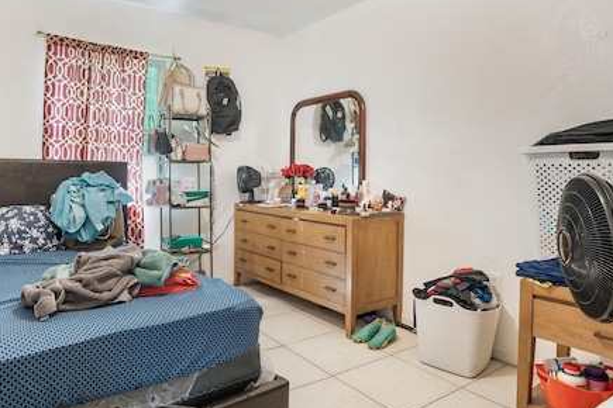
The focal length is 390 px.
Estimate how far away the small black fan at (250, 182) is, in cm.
370.5
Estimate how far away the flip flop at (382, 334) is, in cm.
255.7
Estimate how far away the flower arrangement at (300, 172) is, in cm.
348.6
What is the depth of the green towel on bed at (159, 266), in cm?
173.7
